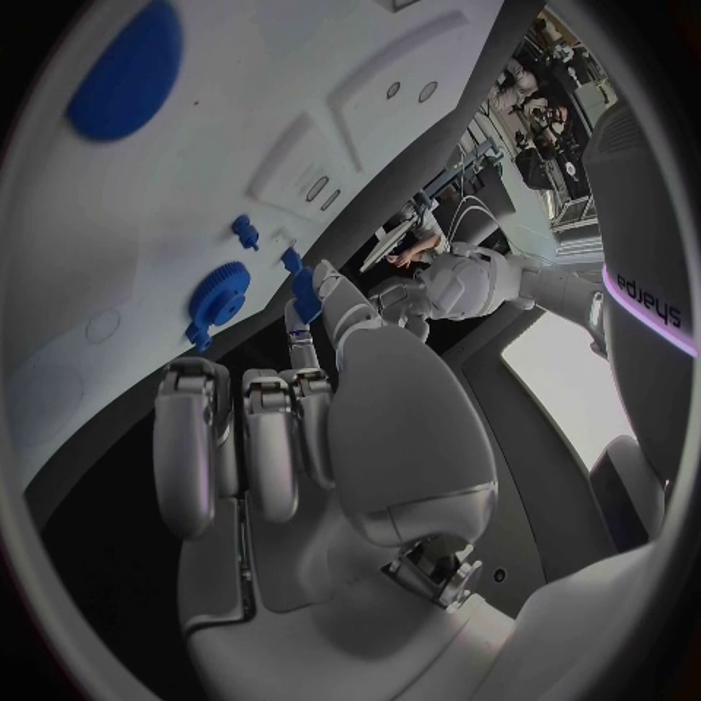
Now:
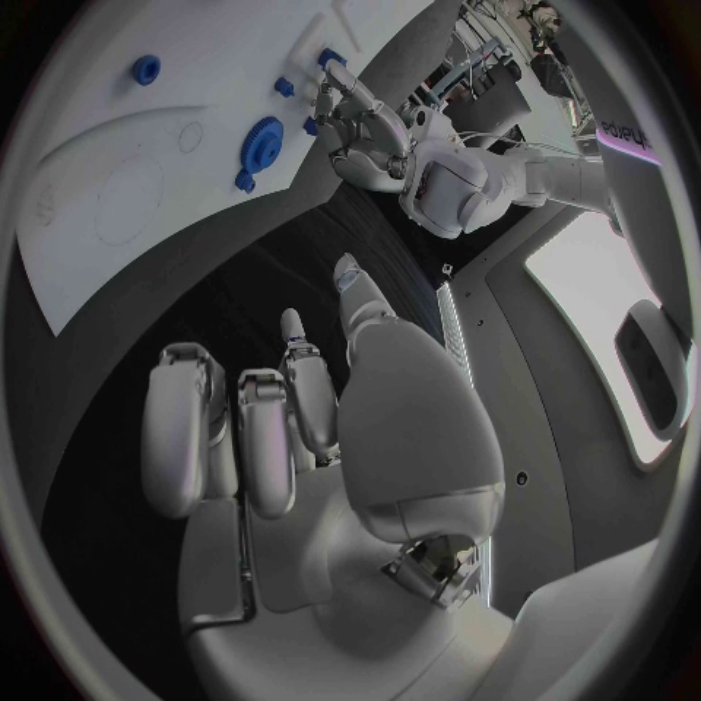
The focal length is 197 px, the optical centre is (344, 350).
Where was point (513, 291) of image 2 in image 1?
[489, 381]
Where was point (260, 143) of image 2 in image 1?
[216, 300]
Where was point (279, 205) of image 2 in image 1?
[253, 320]
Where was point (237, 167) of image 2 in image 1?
[188, 319]
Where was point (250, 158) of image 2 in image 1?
[202, 315]
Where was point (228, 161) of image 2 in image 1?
[174, 319]
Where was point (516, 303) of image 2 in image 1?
[492, 393]
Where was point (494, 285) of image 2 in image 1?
[470, 375]
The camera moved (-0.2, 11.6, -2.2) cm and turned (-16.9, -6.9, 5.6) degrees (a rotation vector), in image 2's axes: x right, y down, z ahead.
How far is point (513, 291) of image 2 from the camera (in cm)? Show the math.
Same point in image 1: (489, 381)
Lens distortion: too large to triangulate
Depth ≈ 182.2 cm
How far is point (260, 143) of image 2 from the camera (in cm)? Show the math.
Same point in image 1: (216, 300)
Lens distortion: too large to triangulate
Depth ≈ 15.7 cm
